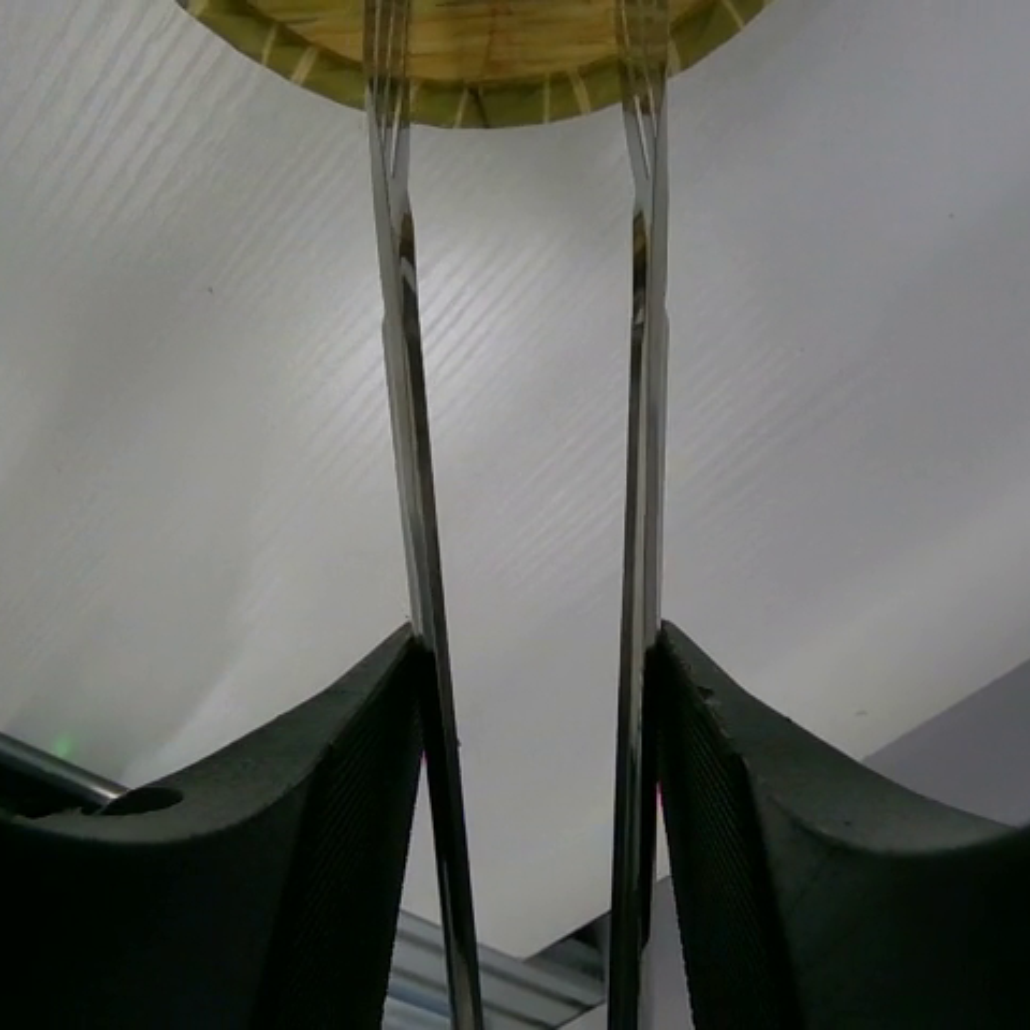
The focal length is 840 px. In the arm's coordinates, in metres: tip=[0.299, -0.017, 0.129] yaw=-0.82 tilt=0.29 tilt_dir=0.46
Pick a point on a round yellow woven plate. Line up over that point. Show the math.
Round yellow woven plate: pixel (492, 63)
Going straight down, the gripper lands at: (505, 366)
Offset right in the image ≈ -0.002 m
Offset up in the image ≈ 0.080 m
Image right, in the arm's axes = (cos(yaw), sin(yaw)) = (cos(-0.82), sin(-0.82)) = (0.682, -0.731)
Image up, in the arm's axes = (-sin(yaw), cos(yaw)) = (0.731, 0.682)
Move = offset right × image right + offset up × image up = -0.002 × (0.682, -0.731) + 0.080 × (0.731, 0.682) = (0.057, 0.056) m
Target = tip + move = (0.299, -0.017) + (0.057, 0.056) = (0.356, 0.039) m
Length of the move = √(0.057² + 0.056²) = 0.080 m
Already lined up (within 0.02 m)? 0.080 ≥ 0.02, so no
